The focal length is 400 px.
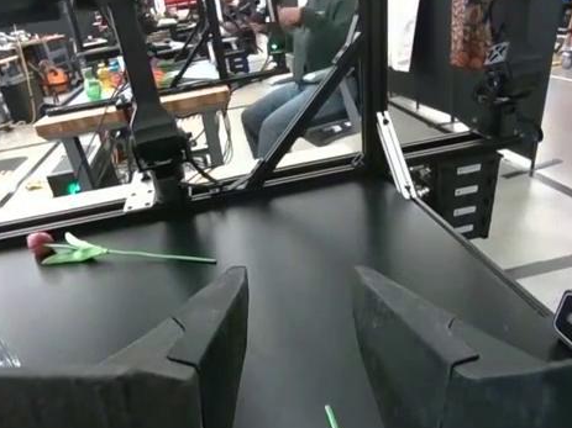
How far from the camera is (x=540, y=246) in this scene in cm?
193.8

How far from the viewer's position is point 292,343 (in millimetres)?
400

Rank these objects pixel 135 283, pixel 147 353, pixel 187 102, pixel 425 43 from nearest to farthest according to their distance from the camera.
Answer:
pixel 147 353, pixel 135 283, pixel 187 102, pixel 425 43

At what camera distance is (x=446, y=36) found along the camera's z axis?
3024 millimetres

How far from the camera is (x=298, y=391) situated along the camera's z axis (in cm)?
35.0

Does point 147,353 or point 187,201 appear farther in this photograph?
point 187,201

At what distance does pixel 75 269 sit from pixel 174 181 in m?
0.204

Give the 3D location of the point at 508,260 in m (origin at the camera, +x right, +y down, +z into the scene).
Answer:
(1.015, 0.216, 1.863)

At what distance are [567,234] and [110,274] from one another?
85.45 inches

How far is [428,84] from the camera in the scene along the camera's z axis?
3422mm

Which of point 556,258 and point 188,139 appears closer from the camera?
point 188,139

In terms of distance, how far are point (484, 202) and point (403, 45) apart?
9.956 ft

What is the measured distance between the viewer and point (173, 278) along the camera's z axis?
0.516 m

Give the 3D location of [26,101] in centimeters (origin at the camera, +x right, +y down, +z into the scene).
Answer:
(-318.7, -138.0, 474.7)

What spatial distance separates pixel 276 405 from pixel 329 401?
45mm

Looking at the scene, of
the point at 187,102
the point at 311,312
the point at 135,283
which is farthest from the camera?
the point at 187,102

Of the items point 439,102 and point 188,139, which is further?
point 439,102

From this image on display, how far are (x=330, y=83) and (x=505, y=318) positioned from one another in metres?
0.425

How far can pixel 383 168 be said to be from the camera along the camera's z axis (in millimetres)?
700

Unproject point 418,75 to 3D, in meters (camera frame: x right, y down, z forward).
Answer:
(1.133, -1.190, 3.496)

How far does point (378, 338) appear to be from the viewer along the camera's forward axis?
86mm

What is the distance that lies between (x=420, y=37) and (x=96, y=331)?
3571mm

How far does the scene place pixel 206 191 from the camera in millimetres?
709
